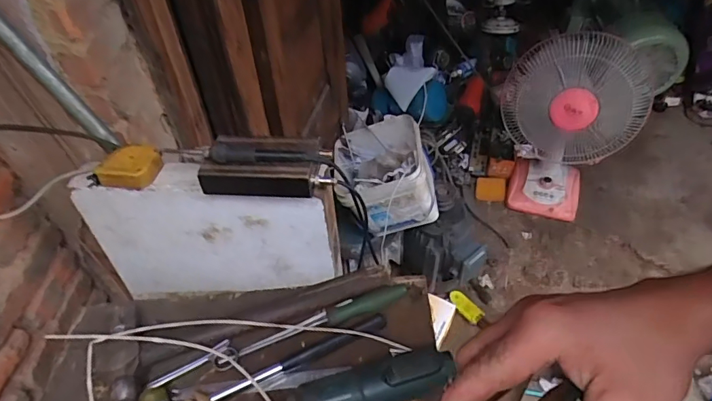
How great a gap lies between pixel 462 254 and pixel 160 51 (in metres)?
0.914

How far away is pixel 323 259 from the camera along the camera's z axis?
71.5 cm

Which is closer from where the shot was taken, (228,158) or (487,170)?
(228,158)

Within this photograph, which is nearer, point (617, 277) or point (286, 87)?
point (286, 87)

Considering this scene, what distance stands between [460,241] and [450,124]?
68.5 cm

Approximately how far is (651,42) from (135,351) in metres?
1.857

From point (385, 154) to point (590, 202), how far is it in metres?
0.839

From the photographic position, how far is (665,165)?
1766mm

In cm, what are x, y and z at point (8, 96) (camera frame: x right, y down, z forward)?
(-49.8, -14.9, 69.2)

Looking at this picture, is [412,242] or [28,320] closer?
[28,320]

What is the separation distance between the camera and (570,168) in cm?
165.1

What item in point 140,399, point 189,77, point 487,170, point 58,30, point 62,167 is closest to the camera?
point 140,399

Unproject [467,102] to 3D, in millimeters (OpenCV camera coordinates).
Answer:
(444, -387, 1920)

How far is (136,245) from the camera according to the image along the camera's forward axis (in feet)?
2.394

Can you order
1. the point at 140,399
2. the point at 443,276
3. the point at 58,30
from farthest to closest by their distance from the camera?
the point at 443,276 > the point at 58,30 > the point at 140,399

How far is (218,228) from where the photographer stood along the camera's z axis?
68.9cm

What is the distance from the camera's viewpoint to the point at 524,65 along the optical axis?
1.514 m

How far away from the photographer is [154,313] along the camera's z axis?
25.18 inches

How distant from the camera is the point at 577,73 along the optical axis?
132.0 centimetres

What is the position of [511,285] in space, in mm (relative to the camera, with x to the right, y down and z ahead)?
(471, 259, 1467)

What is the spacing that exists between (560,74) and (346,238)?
2.424ft

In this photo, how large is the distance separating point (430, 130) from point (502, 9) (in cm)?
70.0

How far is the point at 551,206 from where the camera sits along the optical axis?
1626 mm
